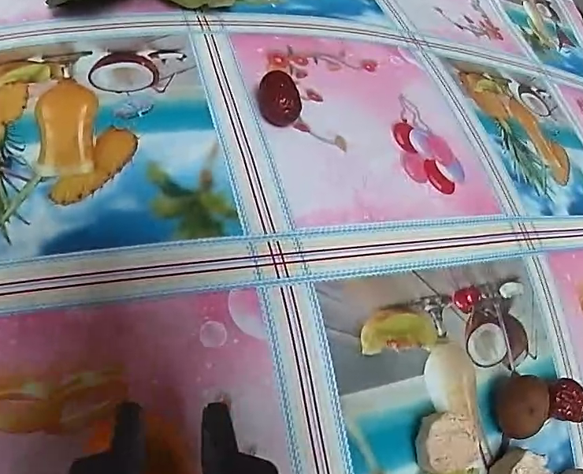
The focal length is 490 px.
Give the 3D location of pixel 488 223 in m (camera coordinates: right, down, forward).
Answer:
(0.102, -0.009, 0.236)

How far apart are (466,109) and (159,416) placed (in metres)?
0.247

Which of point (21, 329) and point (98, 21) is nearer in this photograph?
point (21, 329)

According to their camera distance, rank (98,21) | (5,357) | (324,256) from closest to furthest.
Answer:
1. (5,357)
2. (324,256)
3. (98,21)

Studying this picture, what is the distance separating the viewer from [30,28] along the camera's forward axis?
216 mm

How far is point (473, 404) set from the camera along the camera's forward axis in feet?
0.605

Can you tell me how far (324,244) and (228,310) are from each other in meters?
0.050

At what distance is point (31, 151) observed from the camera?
0.179 m

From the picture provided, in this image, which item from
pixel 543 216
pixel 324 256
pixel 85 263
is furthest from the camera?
pixel 543 216

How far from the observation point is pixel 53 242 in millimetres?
162

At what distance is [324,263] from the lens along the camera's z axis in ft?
0.633

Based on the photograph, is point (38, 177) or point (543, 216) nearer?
point (38, 177)

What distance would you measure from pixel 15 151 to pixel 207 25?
129mm

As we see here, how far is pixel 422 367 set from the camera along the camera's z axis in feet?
0.606

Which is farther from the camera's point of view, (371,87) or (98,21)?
(371,87)

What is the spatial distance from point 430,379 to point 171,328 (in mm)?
104

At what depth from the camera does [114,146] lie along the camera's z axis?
0.628 ft

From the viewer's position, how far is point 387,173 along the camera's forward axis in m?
0.229

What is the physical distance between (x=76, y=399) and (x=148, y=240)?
0.064 meters

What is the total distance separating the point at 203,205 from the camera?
0.189 meters

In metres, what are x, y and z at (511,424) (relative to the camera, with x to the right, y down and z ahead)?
(0.094, 0.070, 0.172)

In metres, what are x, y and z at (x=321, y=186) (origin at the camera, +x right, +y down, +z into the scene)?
(0.013, -0.022, 0.212)

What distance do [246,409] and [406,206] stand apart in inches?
4.73
